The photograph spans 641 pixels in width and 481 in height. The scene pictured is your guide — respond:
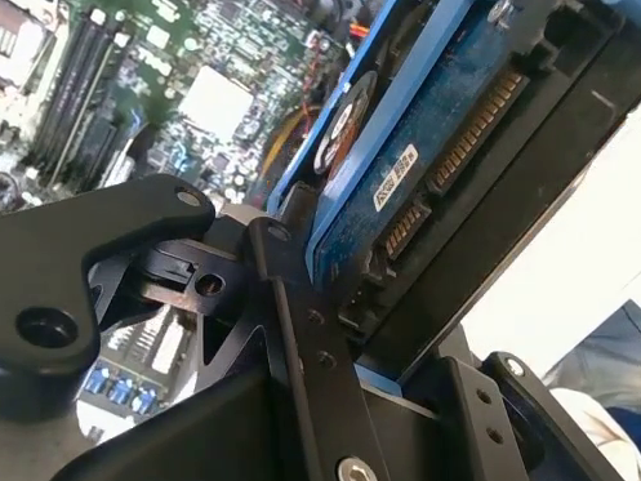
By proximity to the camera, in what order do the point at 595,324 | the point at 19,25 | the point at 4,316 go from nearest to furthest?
the point at 4,316 → the point at 19,25 → the point at 595,324

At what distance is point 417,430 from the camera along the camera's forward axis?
86 mm

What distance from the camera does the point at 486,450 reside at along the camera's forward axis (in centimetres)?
7.9

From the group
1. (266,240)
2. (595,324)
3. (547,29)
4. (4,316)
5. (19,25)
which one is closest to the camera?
(4,316)

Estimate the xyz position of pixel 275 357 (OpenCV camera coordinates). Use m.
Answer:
(-0.007, 0.019, 0.080)

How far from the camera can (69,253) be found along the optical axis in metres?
0.08

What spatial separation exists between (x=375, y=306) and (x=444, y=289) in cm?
1.4

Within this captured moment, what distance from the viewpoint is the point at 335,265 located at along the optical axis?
0.11 m

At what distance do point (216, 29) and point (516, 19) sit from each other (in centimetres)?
34.6

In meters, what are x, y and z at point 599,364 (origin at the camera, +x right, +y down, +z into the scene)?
(0.519, 0.231, 0.924)

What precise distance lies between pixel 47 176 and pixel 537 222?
0.45 m

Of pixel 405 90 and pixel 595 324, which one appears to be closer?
pixel 405 90

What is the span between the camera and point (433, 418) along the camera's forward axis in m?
0.09

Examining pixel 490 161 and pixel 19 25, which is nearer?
pixel 490 161

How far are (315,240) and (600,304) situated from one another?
0.52m

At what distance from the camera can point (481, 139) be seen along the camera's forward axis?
0.294 feet

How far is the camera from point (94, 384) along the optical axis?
38.7cm

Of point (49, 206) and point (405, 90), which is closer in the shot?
point (49, 206)

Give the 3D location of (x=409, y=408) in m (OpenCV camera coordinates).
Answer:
(0.016, 0.030, 0.091)

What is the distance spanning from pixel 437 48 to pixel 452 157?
0.03 m

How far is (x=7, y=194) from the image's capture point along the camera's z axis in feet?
1.48

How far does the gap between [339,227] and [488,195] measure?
0.04 m

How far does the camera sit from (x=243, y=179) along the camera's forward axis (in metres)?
0.44
